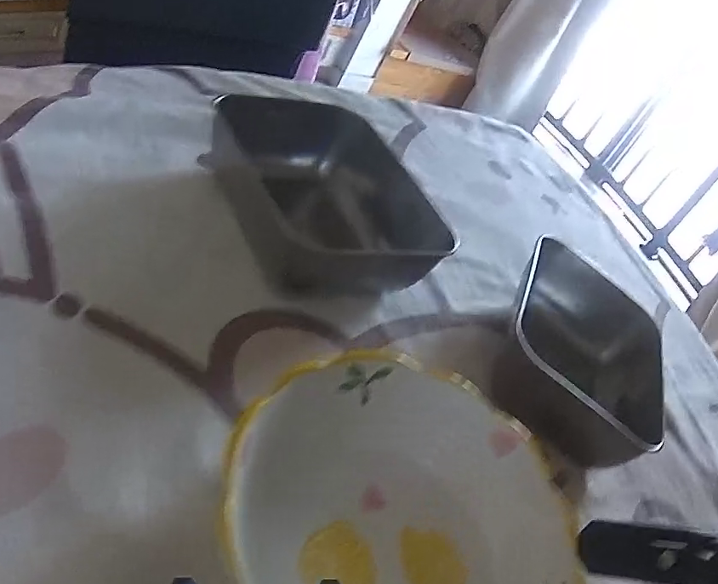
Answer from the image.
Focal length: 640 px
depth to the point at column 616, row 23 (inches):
103
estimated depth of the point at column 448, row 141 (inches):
22
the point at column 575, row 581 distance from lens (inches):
9
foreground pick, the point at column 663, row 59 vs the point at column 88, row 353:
point at column 88, row 353
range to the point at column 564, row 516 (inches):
10
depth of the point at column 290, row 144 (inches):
16
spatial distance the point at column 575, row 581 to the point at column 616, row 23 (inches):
118
